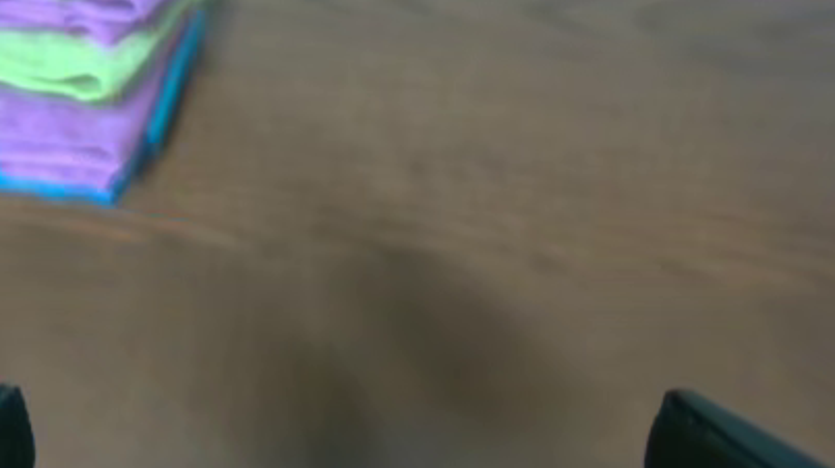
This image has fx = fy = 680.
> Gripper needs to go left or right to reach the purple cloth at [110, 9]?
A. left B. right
A. left
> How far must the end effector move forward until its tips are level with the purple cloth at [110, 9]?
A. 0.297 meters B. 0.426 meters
A. 0.297 meters
